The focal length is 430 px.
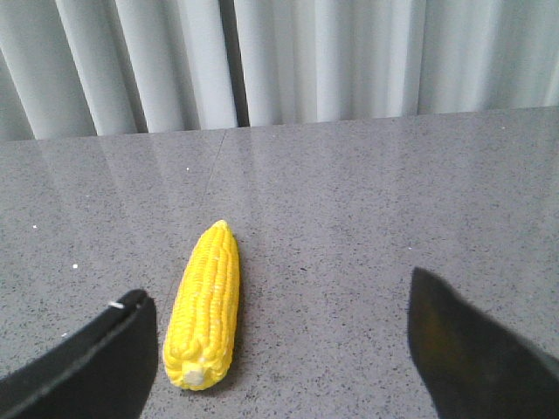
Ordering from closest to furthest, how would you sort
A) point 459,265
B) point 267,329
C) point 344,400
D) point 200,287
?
point 344,400, point 200,287, point 267,329, point 459,265

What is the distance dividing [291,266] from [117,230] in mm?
210

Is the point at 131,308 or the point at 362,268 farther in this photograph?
the point at 362,268

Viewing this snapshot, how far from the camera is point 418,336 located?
11.0 centimetres

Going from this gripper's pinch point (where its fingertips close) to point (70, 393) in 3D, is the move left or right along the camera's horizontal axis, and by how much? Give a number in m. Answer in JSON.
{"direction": "left", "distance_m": 0.037}

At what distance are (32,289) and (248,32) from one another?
1.490 feet

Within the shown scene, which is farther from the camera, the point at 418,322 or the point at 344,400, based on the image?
the point at 344,400

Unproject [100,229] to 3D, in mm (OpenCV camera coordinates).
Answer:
(-202, 34, 495)

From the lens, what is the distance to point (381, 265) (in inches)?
15.89

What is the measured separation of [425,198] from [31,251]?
1.435 ft

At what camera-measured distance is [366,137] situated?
647mm

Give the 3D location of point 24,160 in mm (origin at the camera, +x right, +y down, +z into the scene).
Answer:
(-391, -61, 674)

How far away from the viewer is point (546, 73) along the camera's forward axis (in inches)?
26.15

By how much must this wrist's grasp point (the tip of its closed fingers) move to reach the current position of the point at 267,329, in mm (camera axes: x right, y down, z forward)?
(-10, 74, 234)

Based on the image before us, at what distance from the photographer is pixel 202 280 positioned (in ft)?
1.096

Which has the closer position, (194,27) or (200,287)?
(200,287)

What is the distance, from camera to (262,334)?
347mm

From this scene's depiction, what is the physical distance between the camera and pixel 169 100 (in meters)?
0.720

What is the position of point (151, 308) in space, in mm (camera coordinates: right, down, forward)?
(-32, 28, 112)

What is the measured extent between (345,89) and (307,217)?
30.1 centimetres

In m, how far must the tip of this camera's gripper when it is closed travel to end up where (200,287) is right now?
0.222

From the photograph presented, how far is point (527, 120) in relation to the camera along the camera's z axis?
25.37 inches

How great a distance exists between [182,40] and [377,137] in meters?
0.334

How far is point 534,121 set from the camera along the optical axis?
0.642m

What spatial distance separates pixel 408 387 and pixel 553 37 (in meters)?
0.590

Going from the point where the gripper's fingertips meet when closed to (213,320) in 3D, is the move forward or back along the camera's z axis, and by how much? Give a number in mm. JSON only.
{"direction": "forward", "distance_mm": 185}

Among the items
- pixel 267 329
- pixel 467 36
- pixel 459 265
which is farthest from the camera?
pixel 467 36
